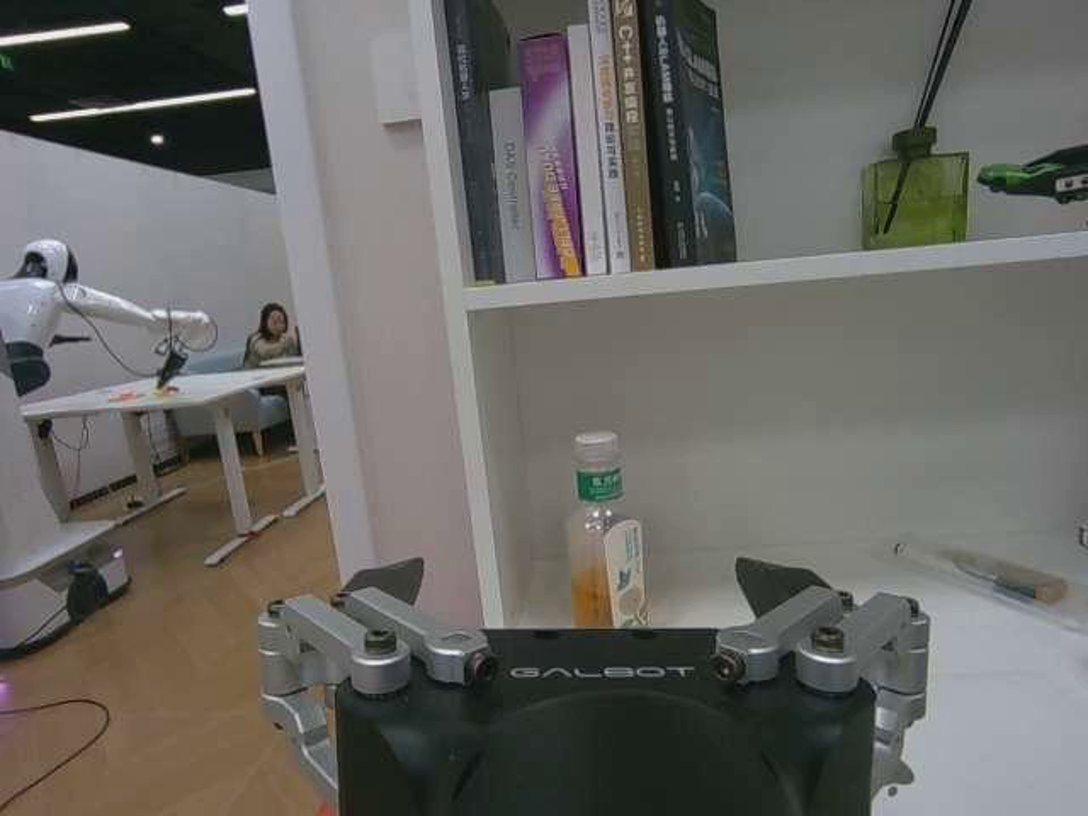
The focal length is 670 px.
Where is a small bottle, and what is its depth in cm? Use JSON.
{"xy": [602, 536], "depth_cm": 59.6}
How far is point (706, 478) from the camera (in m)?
0.81
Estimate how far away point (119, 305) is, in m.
2.58
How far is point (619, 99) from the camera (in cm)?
54.7
